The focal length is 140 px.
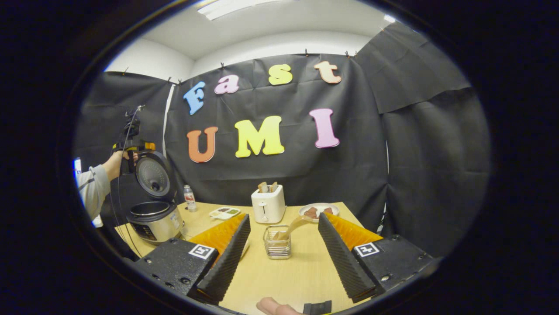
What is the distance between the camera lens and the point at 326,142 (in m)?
0.887

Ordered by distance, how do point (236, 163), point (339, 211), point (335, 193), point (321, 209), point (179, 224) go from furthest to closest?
point (236, 163)
point (335, 193)
point (321, 209)
point (339, 211)
point (179, 224)

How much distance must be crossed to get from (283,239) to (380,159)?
34.34 inches

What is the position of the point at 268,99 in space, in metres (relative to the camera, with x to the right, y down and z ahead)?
(-0.100, -0.536, 0.996)

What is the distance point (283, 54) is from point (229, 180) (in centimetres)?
146.8

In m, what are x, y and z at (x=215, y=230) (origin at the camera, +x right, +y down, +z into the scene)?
(-0.059, 0.071, 0.101)

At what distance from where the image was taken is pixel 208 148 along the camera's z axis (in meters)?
1.022

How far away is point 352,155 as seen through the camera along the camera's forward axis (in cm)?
87.0

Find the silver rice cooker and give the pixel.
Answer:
(153, 218)

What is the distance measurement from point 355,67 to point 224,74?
1240mm

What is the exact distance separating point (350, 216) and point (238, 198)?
0.766m

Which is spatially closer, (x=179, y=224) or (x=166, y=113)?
(x=179, y=224)

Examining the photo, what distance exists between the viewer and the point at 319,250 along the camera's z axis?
35.6 cm

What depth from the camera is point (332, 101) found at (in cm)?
89.8

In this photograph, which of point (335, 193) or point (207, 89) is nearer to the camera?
point (335, 193)

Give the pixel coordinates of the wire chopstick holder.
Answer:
(277, 245)

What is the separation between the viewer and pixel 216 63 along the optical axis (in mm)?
1188

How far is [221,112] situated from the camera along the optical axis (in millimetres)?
1029

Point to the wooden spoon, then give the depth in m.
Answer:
[293, 226], 0.323 m

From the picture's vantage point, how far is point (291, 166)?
93.0 cm
